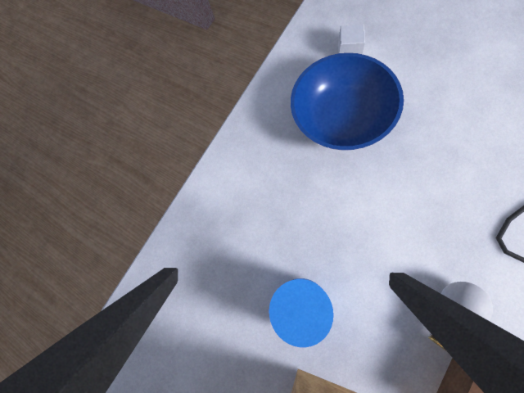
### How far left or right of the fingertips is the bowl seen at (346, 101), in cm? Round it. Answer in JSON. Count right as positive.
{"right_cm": 6}

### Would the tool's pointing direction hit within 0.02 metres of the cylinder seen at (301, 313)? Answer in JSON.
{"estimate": false}

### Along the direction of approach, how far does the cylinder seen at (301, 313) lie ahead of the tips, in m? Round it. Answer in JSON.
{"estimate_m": 0.02}

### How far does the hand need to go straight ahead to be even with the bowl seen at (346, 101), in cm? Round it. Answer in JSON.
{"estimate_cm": 11}

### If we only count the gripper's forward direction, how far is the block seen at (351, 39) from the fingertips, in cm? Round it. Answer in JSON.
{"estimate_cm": 11}

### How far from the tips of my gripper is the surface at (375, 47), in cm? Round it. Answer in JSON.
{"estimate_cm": 22}

